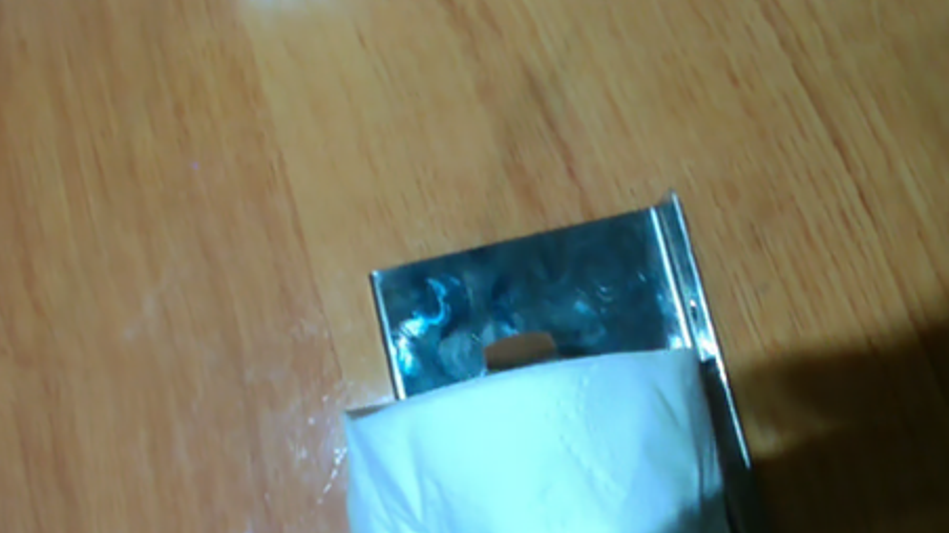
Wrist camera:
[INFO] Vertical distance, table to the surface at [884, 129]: 0.0 centimeters.
